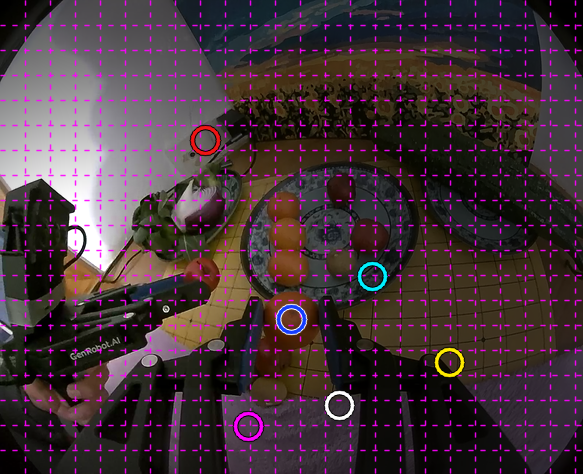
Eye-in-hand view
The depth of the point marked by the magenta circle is 133 millimetres.
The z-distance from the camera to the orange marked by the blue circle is 115 millimetres.
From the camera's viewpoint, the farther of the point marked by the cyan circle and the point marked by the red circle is the point marked by the red circle.
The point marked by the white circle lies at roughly 121 millimetres from the camera.
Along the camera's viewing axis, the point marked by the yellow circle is 116 millimetres out.
